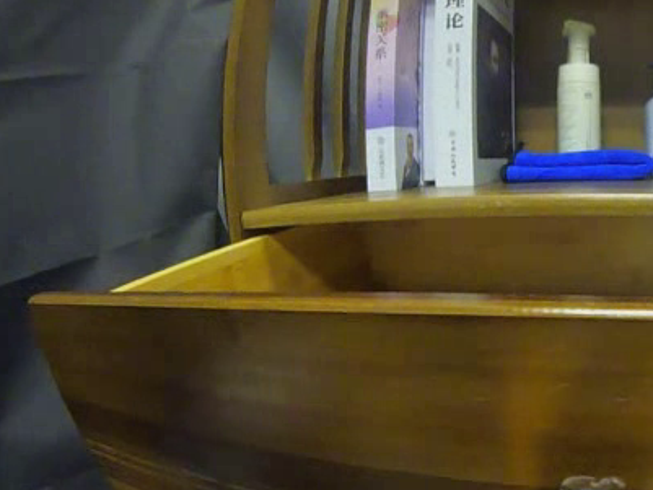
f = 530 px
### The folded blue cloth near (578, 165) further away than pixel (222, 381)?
yep

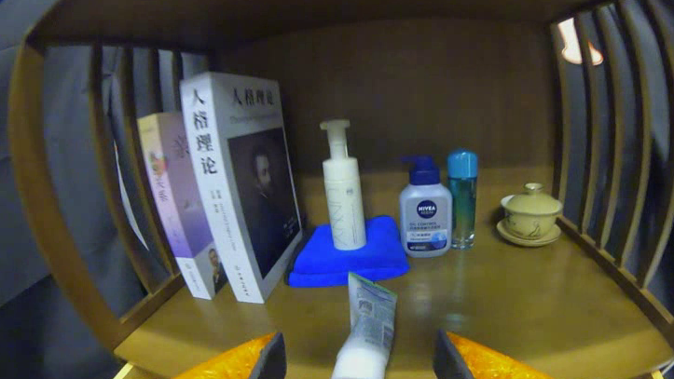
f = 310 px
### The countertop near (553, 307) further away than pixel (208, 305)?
nope

